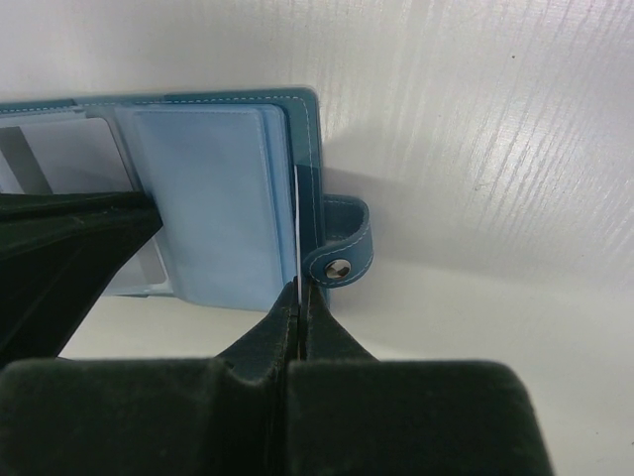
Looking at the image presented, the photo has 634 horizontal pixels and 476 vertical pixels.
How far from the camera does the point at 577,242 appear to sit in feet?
0.484

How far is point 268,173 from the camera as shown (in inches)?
6.02

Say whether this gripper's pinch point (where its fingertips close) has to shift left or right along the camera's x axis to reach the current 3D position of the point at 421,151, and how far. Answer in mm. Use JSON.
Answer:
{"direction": "right", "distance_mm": 43}

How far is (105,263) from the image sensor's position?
16.3cm

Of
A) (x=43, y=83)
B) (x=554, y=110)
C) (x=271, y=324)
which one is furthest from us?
(x=43, y=83)

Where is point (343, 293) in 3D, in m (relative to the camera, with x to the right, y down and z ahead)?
(0.011, 0.025, 0.186)

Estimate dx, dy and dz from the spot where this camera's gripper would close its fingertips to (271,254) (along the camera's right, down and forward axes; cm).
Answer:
(-1.5, -1.3, 2.4)

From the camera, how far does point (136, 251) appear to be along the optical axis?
0.175 m

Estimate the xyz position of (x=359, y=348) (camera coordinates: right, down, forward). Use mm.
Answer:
(9, 24, 87)

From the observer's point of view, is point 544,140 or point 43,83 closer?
point 544,140

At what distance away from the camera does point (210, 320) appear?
0.217 meters

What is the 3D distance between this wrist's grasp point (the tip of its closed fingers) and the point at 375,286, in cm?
4.4

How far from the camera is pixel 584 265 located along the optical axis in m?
0.151

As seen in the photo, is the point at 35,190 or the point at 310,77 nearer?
the point at 310,77

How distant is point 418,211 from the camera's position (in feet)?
0.510

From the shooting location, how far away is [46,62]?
0.157m

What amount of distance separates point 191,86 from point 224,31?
0.025 metres

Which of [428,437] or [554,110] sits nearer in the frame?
[428,437]

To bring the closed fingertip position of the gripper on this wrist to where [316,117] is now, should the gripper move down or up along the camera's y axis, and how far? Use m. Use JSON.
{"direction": "up", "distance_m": 0.065}

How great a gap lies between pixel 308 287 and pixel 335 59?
0.261ft

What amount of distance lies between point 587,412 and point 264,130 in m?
0.204

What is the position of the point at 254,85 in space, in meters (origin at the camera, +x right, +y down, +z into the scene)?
(-0.024, -0.057, 0.143)

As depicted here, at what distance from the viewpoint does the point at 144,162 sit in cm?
16.4

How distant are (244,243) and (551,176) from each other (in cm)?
12.4

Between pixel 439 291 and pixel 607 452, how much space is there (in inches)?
5.35

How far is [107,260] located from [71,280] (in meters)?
0.015

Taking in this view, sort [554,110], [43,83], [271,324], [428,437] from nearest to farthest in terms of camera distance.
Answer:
1. [428,437]
2. [271,324]
3. [554,110]
4. [43,83]
